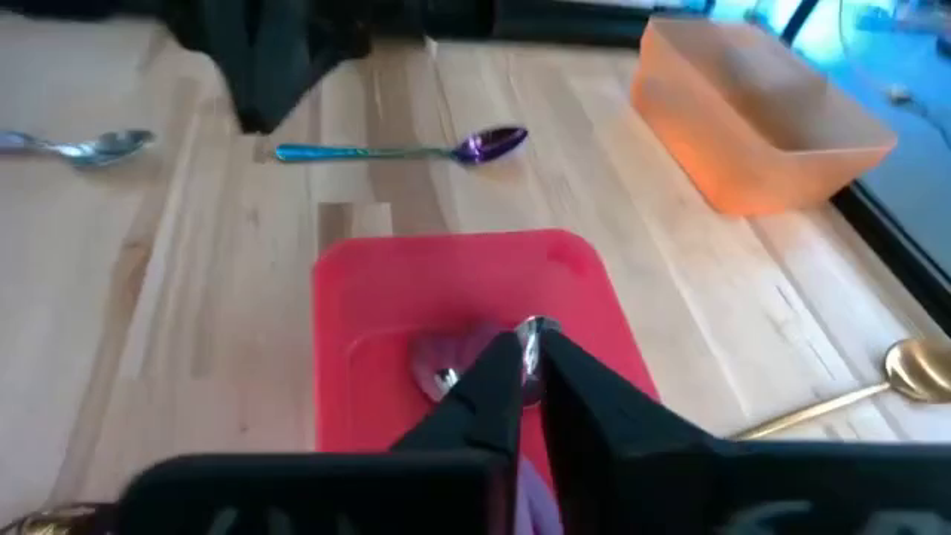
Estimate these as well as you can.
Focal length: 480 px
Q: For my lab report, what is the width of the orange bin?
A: It measures about 198 mm.
